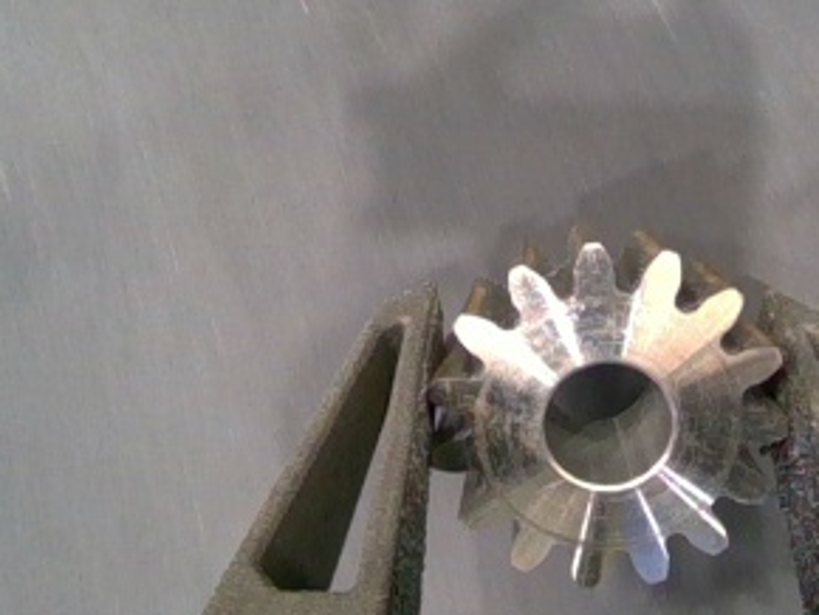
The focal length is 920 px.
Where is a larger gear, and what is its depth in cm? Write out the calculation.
Position in the image: (611, 424)
Edge pixels: (470, 413), (746, 413)
Size in the image = 746 − 470 = 276 px
True size ≈ 3.2 cm
Distance from the camera = focal length × true size ÷ size in the image = 920 × 3.2 ÷ 276 = 10.7 cm
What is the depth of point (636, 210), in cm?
14.6
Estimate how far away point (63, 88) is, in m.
0.143
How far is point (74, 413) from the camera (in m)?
0.155
